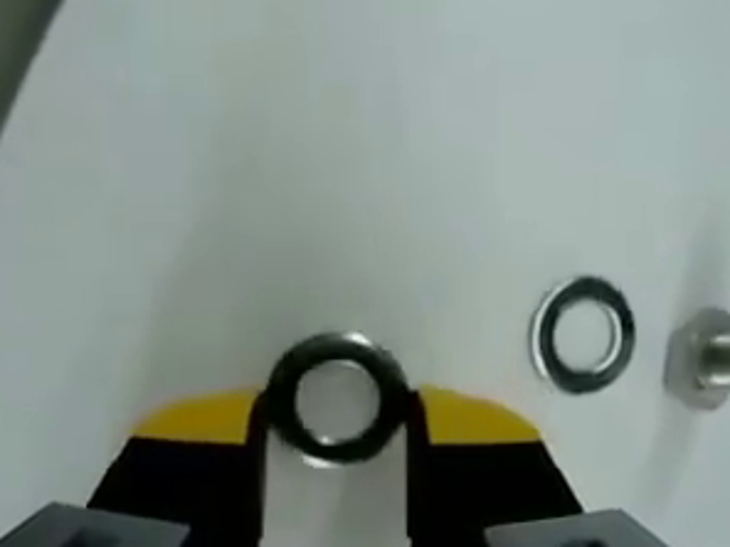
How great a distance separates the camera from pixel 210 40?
151mm

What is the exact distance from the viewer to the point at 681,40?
16.3 cm

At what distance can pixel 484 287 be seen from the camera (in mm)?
147

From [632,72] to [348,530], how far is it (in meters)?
0.17

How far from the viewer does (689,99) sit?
0.523 feet

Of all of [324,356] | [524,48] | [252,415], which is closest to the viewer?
[252,415]

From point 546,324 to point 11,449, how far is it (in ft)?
0.55

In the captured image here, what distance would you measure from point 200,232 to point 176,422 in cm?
6.7

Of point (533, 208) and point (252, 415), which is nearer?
point (252, 415)

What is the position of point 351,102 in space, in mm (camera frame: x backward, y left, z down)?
(-151, 4, -51)

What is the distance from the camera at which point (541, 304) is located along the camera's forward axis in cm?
14.7

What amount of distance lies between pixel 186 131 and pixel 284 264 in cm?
5.1

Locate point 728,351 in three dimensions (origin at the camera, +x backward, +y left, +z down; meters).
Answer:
(-0.124, -0.104, 0.028)

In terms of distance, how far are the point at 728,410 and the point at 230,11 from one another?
0.22m

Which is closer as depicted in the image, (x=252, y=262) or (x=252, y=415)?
(x=252, y=415)

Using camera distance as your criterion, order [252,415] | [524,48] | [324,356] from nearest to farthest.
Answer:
1. [252,415]
2. [324,356]
3. [524,48]

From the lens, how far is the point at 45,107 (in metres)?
0.15

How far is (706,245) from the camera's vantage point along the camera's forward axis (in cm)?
15.3

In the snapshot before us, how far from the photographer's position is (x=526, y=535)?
6.4cm

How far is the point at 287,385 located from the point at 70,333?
0.07 metres

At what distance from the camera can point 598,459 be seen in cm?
14.4

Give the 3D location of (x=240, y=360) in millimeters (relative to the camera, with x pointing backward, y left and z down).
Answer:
(-141, 34, 25)
